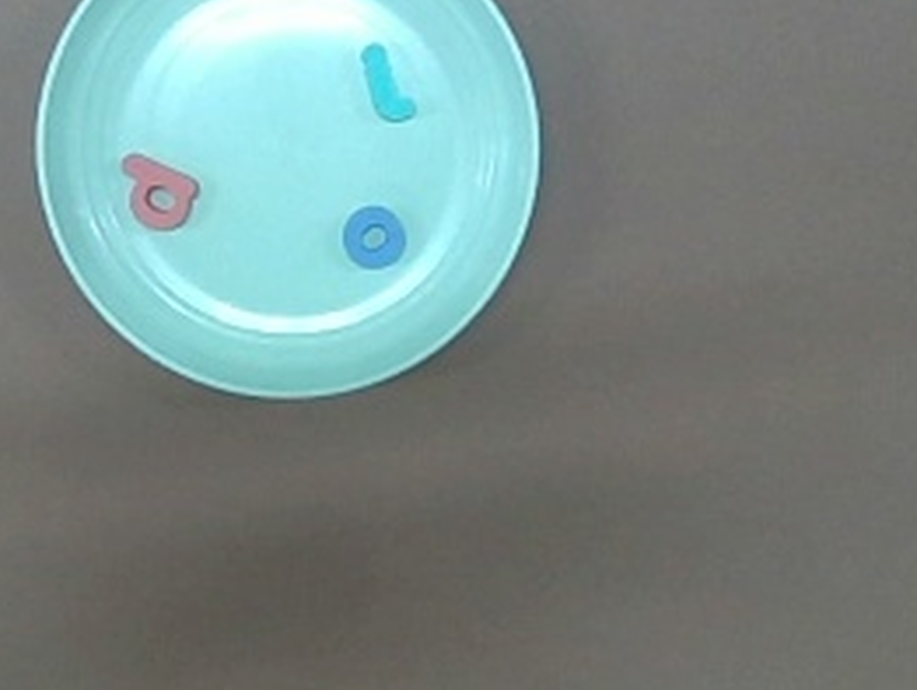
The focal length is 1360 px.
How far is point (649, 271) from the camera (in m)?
0.564
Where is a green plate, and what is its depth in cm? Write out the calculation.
Location: (288, 134)
Endpoints: (40, 147), (537, 147)
Size in pixels = 537 − 40 = 497 px
Actual size ≈ 19.5 cm
Distance = focal length × actual size ÷ size in pixels = 1360 × 19.5 ÷ 497 = 53.4 cm
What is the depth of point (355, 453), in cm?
57.4
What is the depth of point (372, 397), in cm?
57.0
